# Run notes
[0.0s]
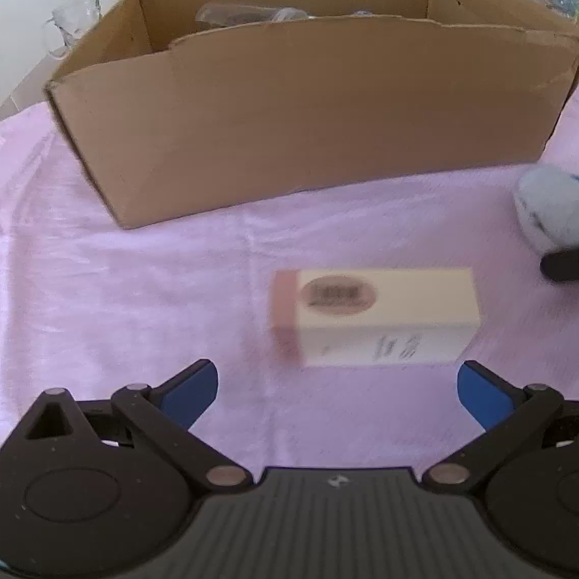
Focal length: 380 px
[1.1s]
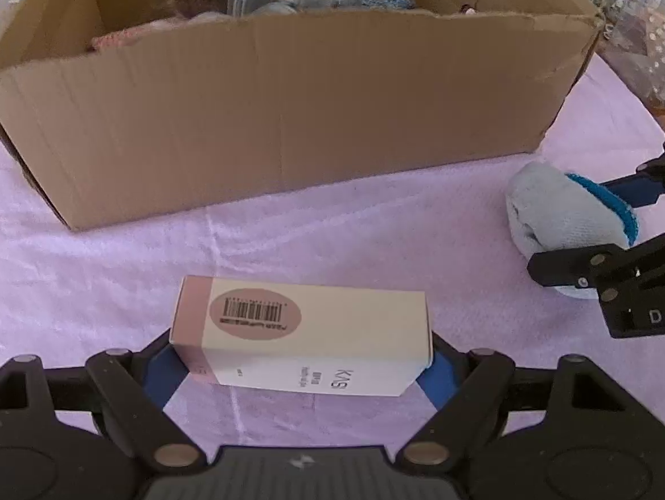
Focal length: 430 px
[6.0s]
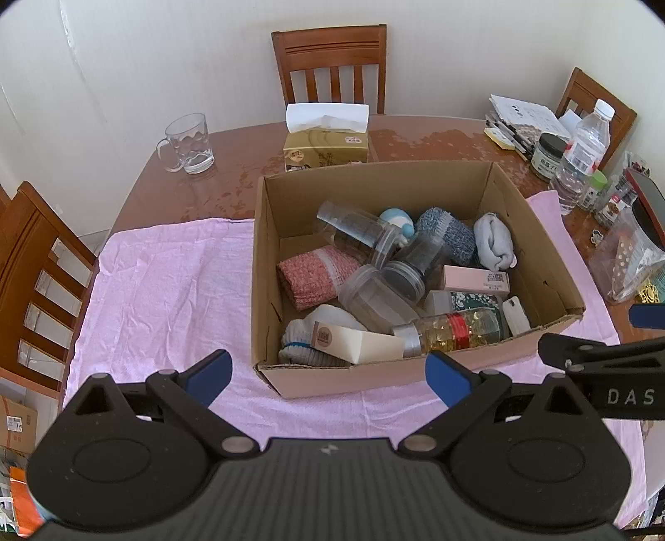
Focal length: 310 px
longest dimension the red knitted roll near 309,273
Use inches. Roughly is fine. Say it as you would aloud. three inches
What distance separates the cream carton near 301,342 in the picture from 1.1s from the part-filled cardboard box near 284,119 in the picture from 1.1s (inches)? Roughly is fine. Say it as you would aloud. four inches
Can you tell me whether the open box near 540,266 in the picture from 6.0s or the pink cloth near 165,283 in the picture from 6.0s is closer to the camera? the open box
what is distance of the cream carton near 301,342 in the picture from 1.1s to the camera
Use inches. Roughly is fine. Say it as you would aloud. five inches
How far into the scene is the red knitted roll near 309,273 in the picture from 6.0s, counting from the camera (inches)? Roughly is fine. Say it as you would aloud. thirteen inches
